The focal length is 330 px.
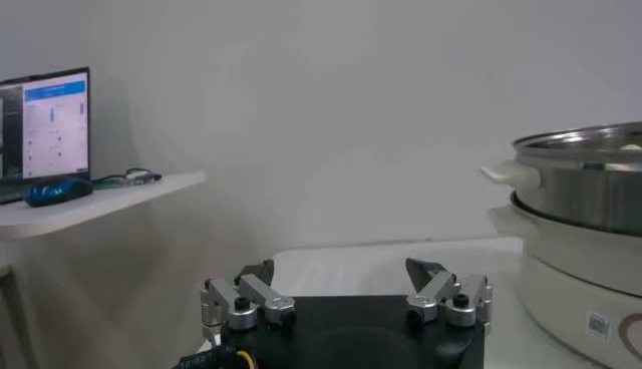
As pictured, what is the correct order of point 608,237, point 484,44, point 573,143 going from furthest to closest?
point 484,44 → point 573,143 → point 608,237

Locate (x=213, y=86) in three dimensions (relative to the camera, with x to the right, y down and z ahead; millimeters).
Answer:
(-250, -227, 738)

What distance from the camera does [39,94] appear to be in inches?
28.56

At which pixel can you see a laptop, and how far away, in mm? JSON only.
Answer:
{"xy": [45, 124], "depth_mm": 714}

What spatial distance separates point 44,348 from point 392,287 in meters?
1.094

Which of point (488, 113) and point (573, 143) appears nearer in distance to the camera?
point (573, 143)

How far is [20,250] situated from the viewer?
0.930 metres

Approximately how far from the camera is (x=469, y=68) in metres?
0.633

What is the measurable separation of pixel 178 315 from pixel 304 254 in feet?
1.385

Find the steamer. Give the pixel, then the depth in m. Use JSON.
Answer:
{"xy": [577, 185], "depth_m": 0.299}

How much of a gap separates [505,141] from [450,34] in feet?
0.767

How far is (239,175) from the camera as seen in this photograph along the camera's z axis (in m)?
0.767

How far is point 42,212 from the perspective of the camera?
39.6 centimetres

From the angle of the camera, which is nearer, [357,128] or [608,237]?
[608,237]

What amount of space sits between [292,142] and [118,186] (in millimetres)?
342

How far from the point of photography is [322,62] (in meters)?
0.683

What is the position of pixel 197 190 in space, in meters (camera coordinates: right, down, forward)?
(-0.307, 0.006, 0.794)

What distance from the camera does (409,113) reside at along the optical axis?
0.670m

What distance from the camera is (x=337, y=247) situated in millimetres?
750
